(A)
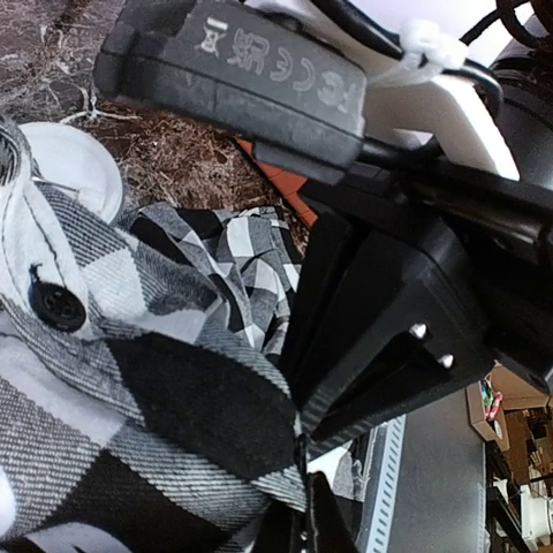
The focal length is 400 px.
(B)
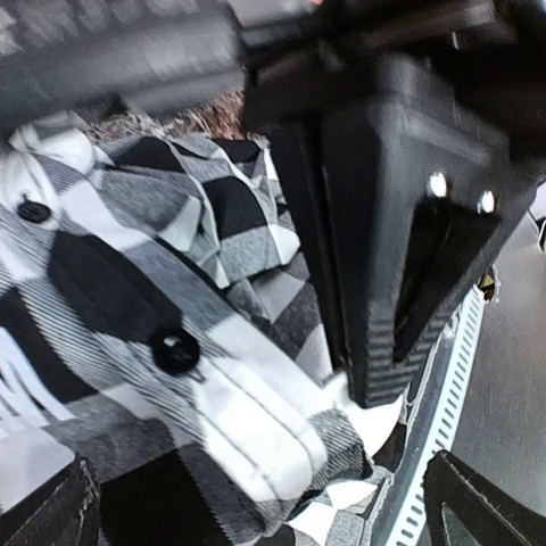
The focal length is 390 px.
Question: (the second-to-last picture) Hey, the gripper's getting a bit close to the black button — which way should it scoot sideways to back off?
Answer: right

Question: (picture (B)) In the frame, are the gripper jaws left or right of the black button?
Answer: right

